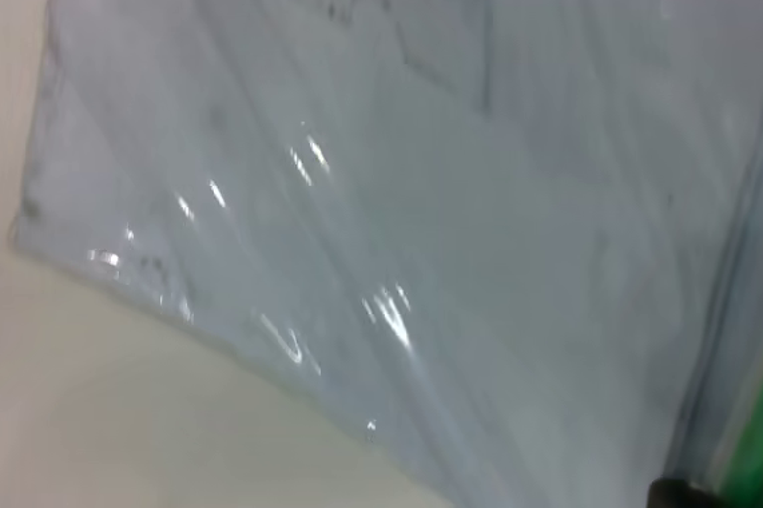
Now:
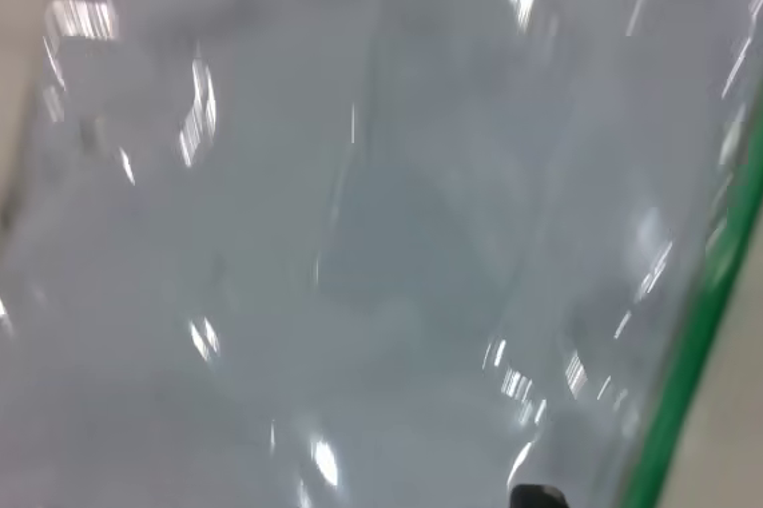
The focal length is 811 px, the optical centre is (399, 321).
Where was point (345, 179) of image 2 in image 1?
[438, 130]
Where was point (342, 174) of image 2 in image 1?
[435, 123]
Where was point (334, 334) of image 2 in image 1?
[419, 319]
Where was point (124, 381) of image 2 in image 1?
[177, 364]
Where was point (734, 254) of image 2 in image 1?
out of view
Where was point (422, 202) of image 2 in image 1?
[534, 158]
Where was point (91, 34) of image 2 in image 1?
out of view
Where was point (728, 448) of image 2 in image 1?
out of view
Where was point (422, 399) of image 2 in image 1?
[525, 401]
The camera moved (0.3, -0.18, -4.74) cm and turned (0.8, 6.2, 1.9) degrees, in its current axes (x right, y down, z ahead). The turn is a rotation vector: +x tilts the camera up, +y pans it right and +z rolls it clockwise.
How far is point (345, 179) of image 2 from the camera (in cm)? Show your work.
Match in image 1: (438, 130)
Lens distortion: small
Corrected for the turn = (438, 130) rotated by (-0.8, -6.2, -1.9) degrees = (344, 142)
Disparity in y = 142 - 179 = -37 px
Pixels from centre = 142 - 321 = -179 px
Depth = (focal length * move down - pixels from centre * move ahead) / disparity = (811 * (-0.18) - (-179) * (-4.74)) / (-37) = (-145.98 - 848.46) / (-37) = -994.44 / (-37) = 26.9 cm
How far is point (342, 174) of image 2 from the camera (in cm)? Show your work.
Match in image 1: (435, 123)
Lens distortion: small
Corrected for the turn = (435, 123) rotated by (-0.8, -6.2, -1.9) degrees = (341, 135)
Disparity in y = 135 - 174 = -39 px
Pixels from centre = 135 - 321 = -186 px
Depth = (focal length * move down - pixels from centre * move ahead) / disparity = (811 * (-0.18) - (-186) * (-4.74)) / (-39) = (-145.98 - 881.64) / (-39) = -1027.62 / (-39) = 26.3 cm
